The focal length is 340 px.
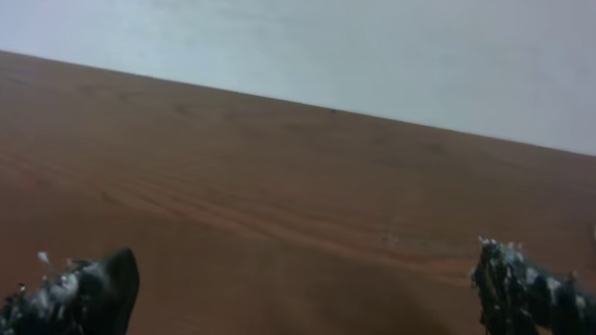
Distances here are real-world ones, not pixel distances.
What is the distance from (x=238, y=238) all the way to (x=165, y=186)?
0.119 m

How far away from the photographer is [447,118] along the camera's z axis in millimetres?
567

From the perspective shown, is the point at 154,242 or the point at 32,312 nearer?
the point at 32,312

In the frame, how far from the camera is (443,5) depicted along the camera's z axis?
488 millimetres

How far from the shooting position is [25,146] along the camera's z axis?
16.99 inches

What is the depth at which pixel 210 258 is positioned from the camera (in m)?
0.308

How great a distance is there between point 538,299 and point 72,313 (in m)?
0.097

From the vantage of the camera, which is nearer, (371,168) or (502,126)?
(371,168)

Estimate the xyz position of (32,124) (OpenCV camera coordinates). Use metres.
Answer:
(-0.379, -0.062, 0.478)

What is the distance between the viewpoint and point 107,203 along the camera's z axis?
35.6 cm

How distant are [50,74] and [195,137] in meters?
0.385

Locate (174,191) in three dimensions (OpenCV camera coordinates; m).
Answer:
(-0.140, 0.027, 0.382)

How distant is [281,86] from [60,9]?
18.11 inches

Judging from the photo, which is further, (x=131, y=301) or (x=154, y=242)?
(x=154, y=242)

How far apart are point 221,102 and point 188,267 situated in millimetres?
361

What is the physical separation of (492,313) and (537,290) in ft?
0.064

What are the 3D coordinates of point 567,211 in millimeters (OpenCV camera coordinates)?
(333, 55, 413)

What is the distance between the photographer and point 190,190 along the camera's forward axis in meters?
0.386

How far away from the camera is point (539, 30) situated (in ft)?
1.560

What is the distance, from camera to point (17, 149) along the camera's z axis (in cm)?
42.3

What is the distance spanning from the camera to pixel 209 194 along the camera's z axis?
0.384 m

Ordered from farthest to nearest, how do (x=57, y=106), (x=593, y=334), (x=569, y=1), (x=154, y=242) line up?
1. (x=57, y=106)
2. (x=569, y=1)
3. (x=154, y=242)
4. (x=593, y=334)

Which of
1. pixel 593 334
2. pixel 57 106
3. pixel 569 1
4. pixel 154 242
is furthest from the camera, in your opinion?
pixel 57 106
